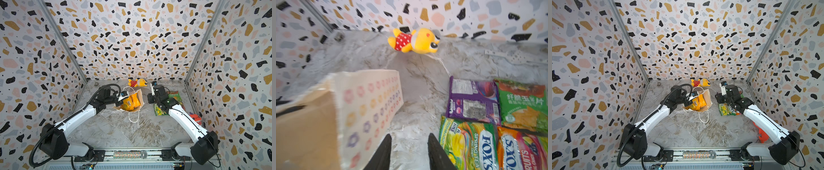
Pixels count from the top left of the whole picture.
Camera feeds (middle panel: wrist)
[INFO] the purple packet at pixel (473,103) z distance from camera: 28.9 centimeters
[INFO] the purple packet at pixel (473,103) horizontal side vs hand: Right
